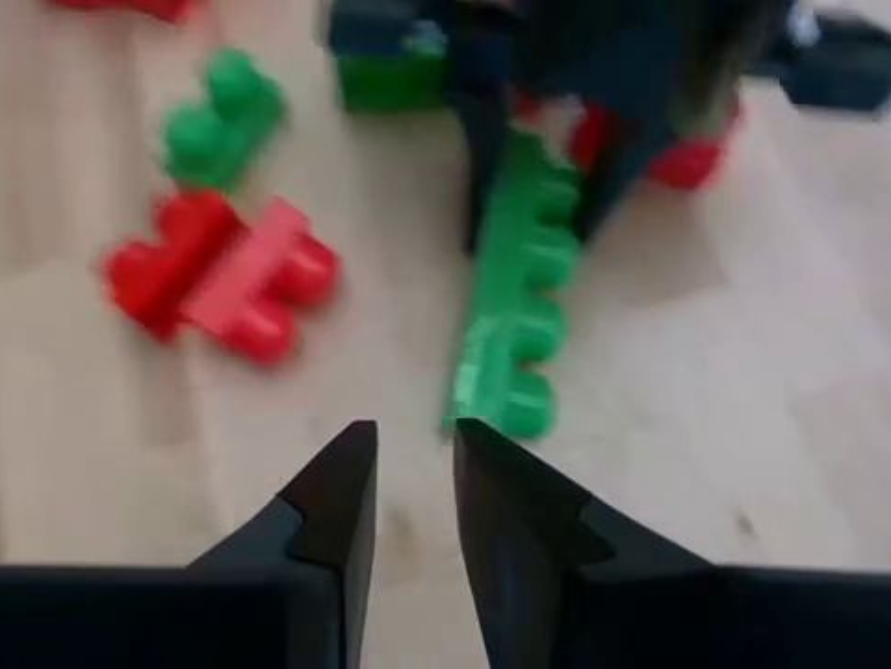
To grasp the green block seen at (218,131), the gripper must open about four centimetres.
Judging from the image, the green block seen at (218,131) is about six centimetres long.
